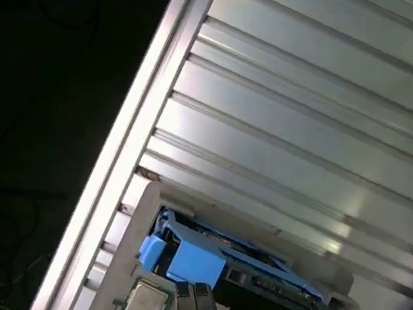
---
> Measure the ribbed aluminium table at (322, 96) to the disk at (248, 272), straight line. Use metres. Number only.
0.223
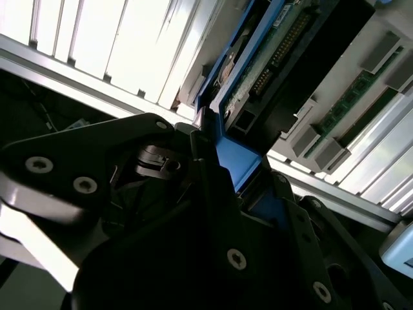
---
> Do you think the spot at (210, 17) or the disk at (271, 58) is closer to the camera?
disk at (271, 58)
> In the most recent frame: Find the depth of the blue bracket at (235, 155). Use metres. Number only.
0.124
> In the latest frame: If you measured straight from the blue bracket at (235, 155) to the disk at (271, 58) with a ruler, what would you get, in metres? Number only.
0.048
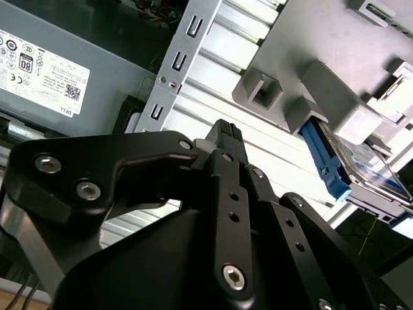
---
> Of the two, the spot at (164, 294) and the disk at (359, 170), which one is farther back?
disk at (359, 170)
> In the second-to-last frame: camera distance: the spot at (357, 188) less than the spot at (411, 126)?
no
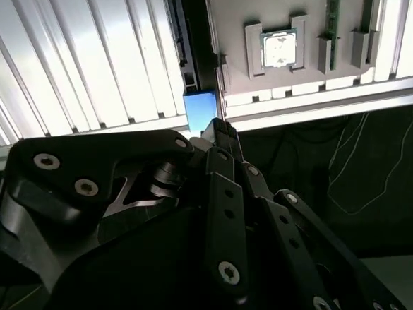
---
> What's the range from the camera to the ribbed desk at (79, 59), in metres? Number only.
0.320
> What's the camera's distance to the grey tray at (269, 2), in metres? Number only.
0.285
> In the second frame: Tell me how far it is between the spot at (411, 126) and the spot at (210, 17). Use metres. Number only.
0.266
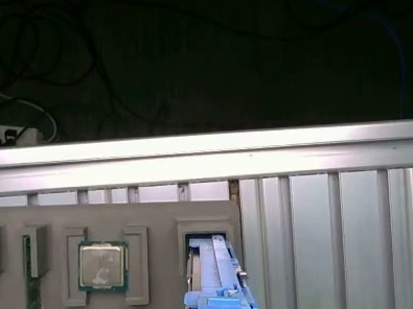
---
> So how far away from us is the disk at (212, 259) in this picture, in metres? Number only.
0.203
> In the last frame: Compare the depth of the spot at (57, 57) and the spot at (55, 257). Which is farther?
spot at (57, 57)
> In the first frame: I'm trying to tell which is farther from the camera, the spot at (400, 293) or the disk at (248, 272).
spot at (400, 293)
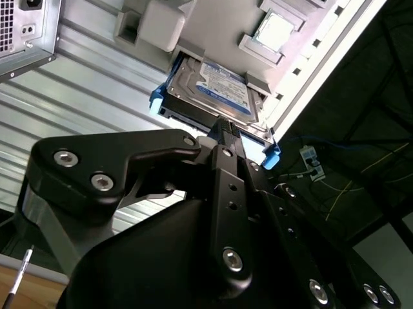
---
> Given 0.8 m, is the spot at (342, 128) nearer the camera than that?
no
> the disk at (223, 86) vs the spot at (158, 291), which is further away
disk at (223, 86)
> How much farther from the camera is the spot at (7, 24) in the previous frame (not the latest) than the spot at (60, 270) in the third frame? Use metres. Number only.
1.096
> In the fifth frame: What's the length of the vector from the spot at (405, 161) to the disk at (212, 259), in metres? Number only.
0.210
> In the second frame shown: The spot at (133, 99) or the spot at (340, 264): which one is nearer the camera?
spot at (340, 264)
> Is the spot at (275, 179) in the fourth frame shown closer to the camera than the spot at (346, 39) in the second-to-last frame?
no
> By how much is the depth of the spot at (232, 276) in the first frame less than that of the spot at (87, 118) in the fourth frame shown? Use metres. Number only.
0.158
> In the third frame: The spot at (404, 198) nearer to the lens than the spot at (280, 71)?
yes
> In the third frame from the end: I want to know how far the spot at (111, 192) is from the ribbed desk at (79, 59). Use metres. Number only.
0.299
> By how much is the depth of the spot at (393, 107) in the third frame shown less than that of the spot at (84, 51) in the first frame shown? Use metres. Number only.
0.808
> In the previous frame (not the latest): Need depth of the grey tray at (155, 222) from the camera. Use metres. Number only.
0.318
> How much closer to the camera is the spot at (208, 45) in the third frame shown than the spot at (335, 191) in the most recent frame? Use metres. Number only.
1.134
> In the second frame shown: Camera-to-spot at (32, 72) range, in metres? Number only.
0.276
